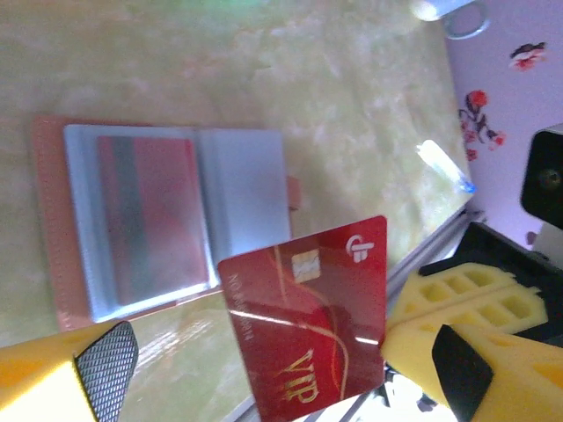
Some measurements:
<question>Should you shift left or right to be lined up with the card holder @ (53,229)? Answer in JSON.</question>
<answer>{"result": "left"}</answer>
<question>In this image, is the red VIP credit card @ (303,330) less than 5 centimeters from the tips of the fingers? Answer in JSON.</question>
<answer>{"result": true}</answer>
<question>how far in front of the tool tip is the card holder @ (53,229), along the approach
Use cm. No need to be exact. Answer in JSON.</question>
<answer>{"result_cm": 6}</answer>
